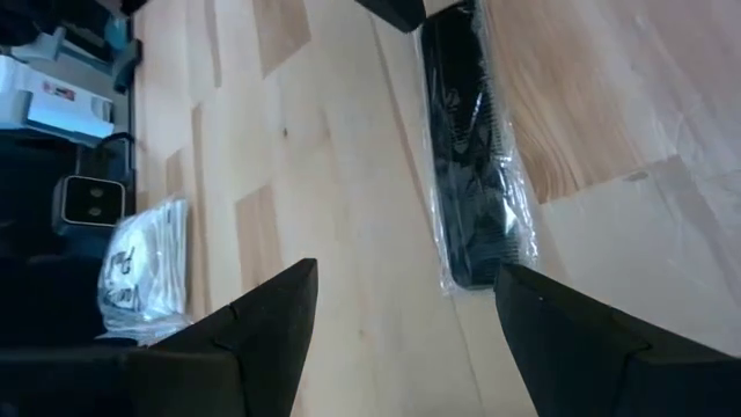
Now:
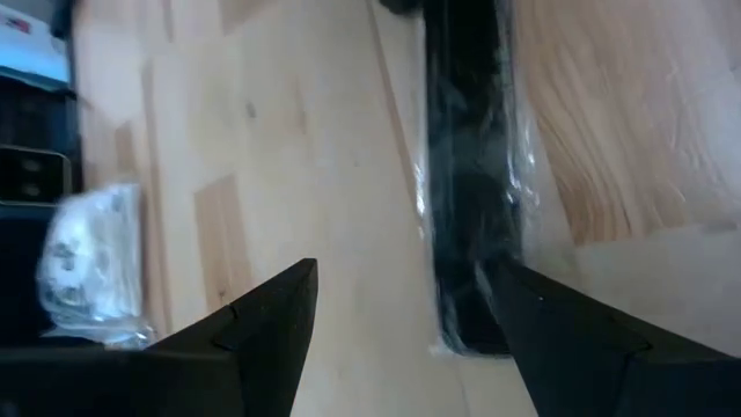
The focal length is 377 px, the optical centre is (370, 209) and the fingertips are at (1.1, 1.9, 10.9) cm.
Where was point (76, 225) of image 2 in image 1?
[133, 235]
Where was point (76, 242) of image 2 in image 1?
[133, 249]
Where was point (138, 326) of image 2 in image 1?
[182, 321]
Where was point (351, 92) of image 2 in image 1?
[366, 108]
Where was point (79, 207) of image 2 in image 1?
[136, 222]
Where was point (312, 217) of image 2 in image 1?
[334, 212]
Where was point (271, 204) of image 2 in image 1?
[300, 205]
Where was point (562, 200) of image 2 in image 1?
[527, 171]
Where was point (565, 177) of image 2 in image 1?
[528, 154]
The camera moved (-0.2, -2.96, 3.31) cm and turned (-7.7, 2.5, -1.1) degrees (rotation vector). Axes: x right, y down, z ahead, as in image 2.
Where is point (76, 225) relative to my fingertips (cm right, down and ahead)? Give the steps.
Match in image 1: (133, 235)
Lens distortion: small
With the camera's turn undone = (133, 235) rotated by (7.7, -2.5, 1.1) degrees = (109, 179)
Parallax in y = 179 - 225 = -46 px
Pixels from centre = 179 - 209 = -30 px
Depth = (focal length · move down - pixels from centre · move ahead) / parallax = (377 · (-2.96) - (-30) · 3.31) / (-46) = (-1115.92 - (-99.3)) / (-46) = -1016.62 / (-46) = 22.1 cm
Right of the camera ≈ -17.4 cm
Down from the camera ≈ 0.9 cm
From the fingertips = (right, down, depth) - fingertips = (-17.4, 0.9, 22.1) - (1.1, 1.9, 10.9) = (-18.5, -1.0, 11.2) cm
Would closing now pinch that exact spot? no
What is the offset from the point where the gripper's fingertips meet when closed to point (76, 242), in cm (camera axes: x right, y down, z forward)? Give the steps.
Match in image 1: (133, 249)
Lens distortion: small
With the camera's turn undone = (133, 249) rotated by (7.7, -2.5, 1.1) degrees = (110, 194)
Parallax in y = 194 - 242 = -48 px
Pixels from centre = 194 - 209 = -15 px
Depth = (focal length · move down - pixels from centre · move ahead) / parallax = (377 · (-2.96) - (-15) · 3.31) / (-48) = (-1115.92 - (-49.65)) / (-48) = -1066.27 / (-48) = 22.2 cm
Right of the camera ≈ -17.5 cm
Down from the camera ≈ 2.0 cm
From the fingertips = (right, down, depth) - fingertips = (-17.5, 2.0, 22.2) - (1.1, 1.9, 10.9) = (-18.6, 0.1, 11.3) cm
Would closing now pinch that exact spot? no
